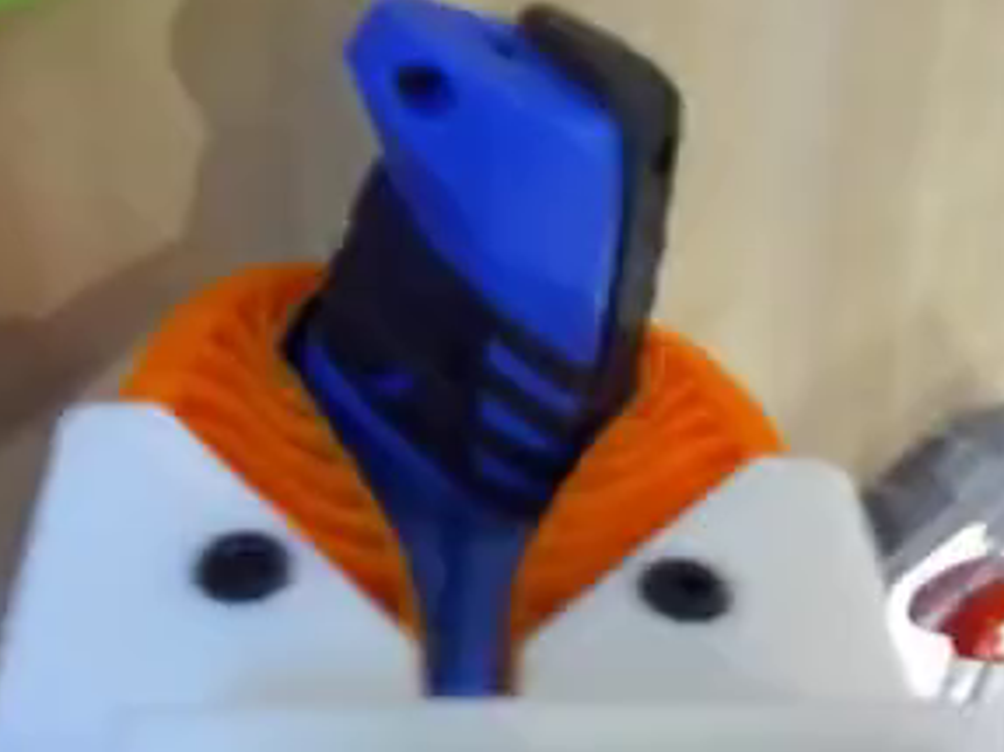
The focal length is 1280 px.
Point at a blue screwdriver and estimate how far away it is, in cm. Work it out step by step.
Location: (481, 236)
Edge pixels: (302, 311), (634, 380)
Size in pixels = √((634 - 302)² + (380 - 311)²) = 339 px
Physical size ≈ 4.7 cm
Depth = focal length · physical size / size in pixels = 1280 · 4.7 / 339 = 17.7 cm
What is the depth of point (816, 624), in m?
0.133
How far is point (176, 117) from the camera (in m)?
0.198
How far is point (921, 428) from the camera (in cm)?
46.1
